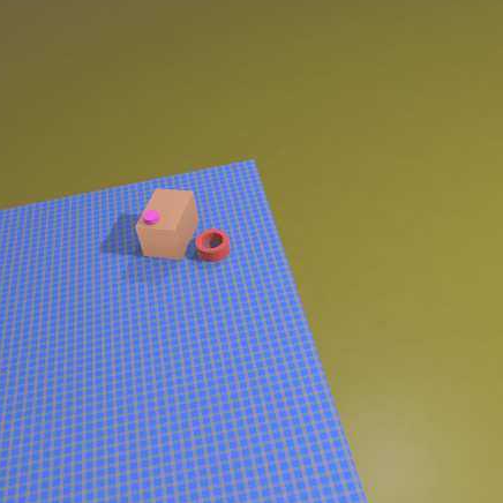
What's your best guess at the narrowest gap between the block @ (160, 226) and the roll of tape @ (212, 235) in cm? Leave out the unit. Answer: 1.7
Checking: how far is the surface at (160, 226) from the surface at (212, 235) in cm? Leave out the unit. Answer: 8.0
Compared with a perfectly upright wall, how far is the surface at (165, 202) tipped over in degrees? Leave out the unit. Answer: 90
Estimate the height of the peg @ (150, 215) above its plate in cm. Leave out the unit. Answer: 0.9
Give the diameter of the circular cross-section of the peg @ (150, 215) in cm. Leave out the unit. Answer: 2.2
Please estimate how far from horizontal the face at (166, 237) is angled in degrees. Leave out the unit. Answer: 90
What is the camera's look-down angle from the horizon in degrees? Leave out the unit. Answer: 44
